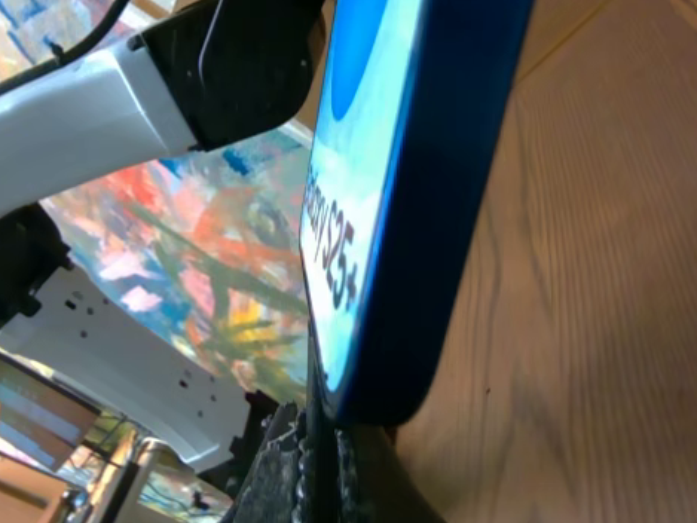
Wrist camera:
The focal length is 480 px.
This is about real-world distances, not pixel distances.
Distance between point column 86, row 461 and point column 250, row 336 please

about 154.6 centimetres

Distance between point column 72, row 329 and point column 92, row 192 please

about 84.1 centimetres

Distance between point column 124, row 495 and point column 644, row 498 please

about 140.2 centimetres

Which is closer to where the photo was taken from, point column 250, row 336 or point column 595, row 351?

point column 595, row 351

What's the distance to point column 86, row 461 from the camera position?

about 223.5 centimetres

